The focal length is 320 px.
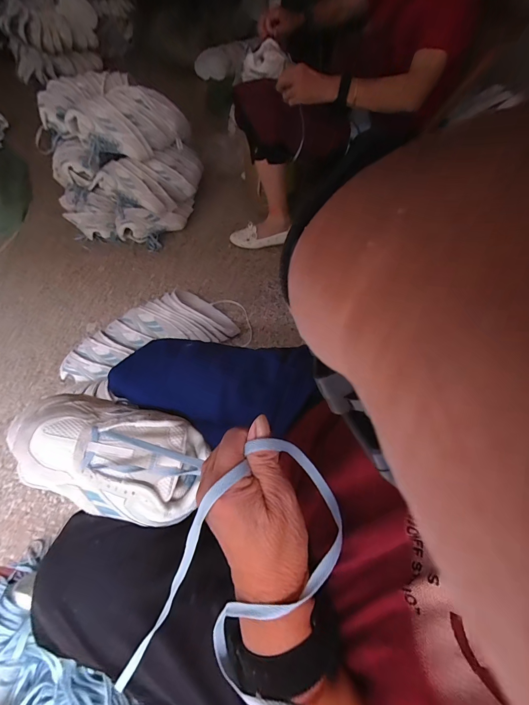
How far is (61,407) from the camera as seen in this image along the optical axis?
39.9 cm

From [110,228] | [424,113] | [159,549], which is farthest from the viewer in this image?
[110,228]

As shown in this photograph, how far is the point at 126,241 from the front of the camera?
119.1 cm

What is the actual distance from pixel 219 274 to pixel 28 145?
4.306 ft

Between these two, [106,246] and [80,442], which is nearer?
[80,442]

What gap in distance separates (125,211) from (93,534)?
3.422 ft

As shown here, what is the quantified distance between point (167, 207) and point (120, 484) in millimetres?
1023

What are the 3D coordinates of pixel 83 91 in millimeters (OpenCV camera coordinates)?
(-590, -852, 1045)

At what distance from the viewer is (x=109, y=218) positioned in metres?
1.136

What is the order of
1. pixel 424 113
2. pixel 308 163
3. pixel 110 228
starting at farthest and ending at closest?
pixel 110 228 > pixel 308 163 > pixel 424 113

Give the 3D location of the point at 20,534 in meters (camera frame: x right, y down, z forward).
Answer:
(-0.548, 0.409, 0.720)

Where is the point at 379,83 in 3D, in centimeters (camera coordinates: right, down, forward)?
(26.6, -62.4, 74.3)

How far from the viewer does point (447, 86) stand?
776mm

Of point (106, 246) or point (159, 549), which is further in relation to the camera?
point (106, 246)

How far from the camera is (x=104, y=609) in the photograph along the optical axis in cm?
31.6

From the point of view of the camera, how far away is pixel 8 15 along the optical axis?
166.7 cm

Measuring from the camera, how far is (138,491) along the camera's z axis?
345 millimetres

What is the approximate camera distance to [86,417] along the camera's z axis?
39.3 cm

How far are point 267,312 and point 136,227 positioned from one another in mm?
546

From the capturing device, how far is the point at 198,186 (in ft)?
4.092

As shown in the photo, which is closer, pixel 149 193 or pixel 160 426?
pixel 160 426

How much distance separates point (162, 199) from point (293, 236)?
1.527 ft

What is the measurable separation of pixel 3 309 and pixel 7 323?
61 mm
